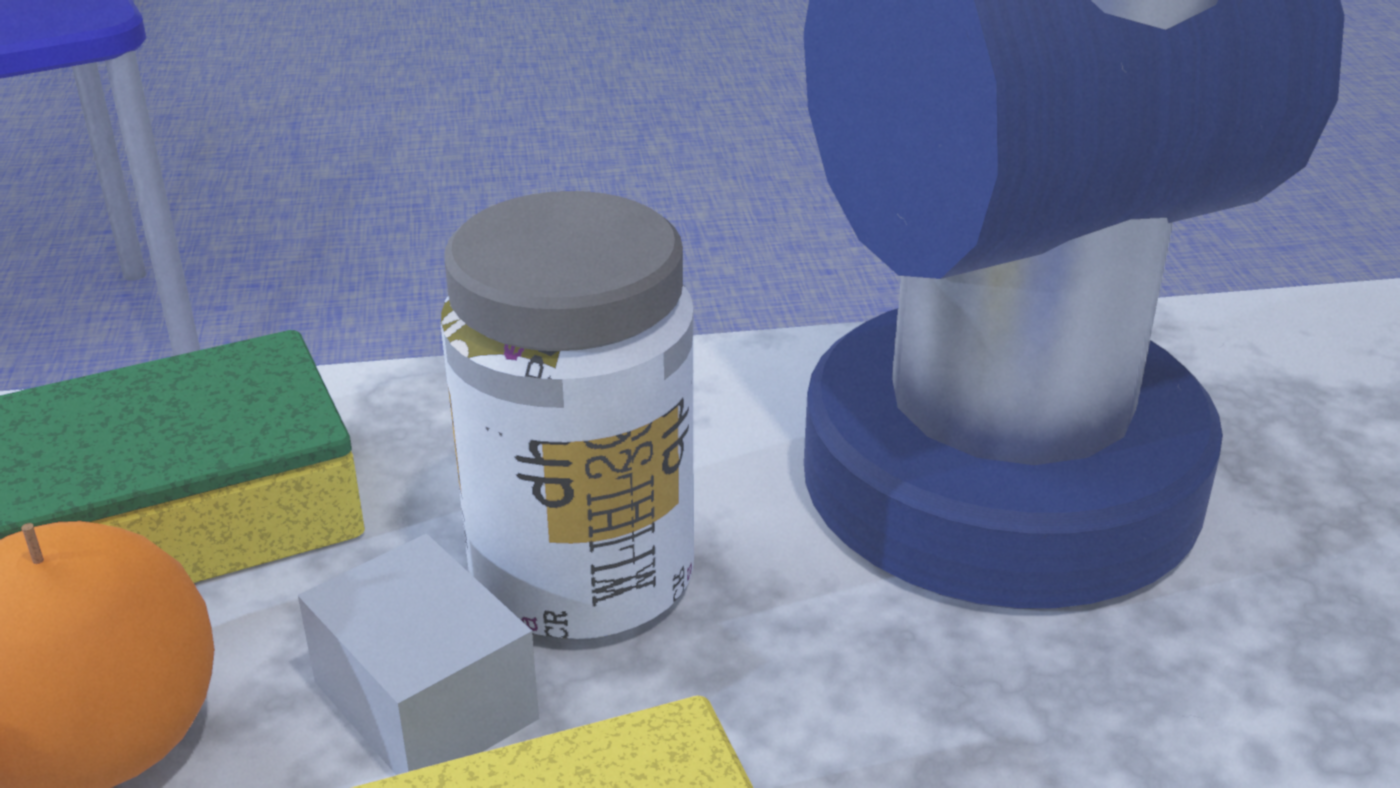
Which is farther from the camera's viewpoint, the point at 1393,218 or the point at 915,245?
the point at 1393,218

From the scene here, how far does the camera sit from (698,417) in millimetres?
507

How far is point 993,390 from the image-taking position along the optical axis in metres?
0.417

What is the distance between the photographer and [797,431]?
501 millimetres

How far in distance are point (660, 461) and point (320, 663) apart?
0.104 m

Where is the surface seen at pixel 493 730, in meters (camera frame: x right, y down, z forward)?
(-0.053, 0.086, 0.384)

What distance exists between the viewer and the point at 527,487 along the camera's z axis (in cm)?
38.3

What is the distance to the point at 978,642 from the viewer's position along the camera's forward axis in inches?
16.45

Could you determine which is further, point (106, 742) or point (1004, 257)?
point (1004, 257)

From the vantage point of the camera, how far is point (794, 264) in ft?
6.410

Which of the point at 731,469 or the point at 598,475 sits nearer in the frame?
the point at 598,475

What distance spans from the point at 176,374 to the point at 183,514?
2.28 inches

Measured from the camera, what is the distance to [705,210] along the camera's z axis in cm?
207.9

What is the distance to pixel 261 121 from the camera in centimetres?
232.4

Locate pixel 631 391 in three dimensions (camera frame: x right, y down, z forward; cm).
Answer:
(-1.7, -0.1, 37.1)

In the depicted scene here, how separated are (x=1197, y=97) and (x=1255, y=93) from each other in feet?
0.059

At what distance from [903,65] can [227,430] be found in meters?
0.218
